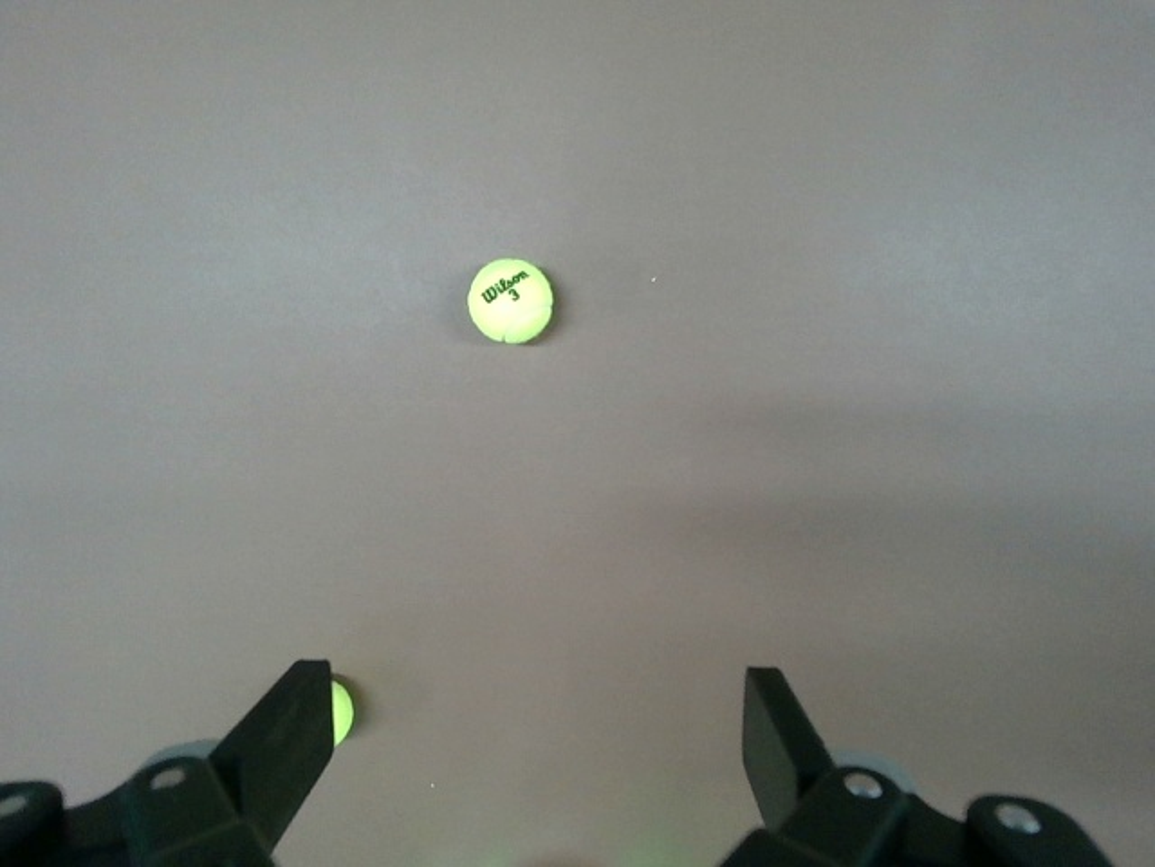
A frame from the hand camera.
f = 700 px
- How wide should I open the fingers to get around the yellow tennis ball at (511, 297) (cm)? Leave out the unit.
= 6.7
